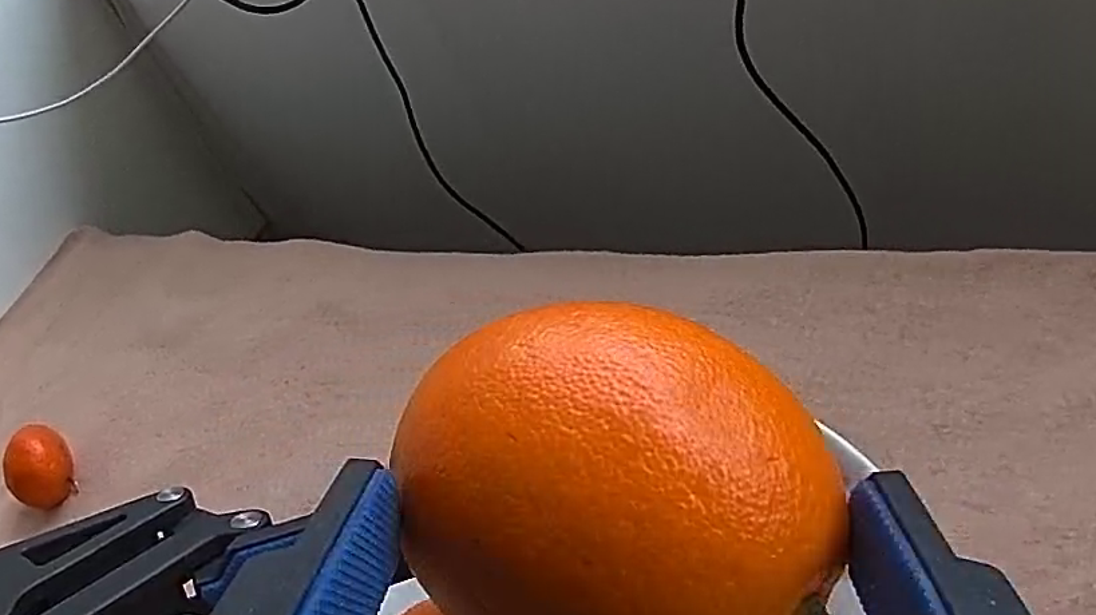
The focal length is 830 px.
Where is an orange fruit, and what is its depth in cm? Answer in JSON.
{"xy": [621, 500], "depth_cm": 10.2}
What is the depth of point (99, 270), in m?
0.47
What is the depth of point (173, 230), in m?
0.61
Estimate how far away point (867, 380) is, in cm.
23.5
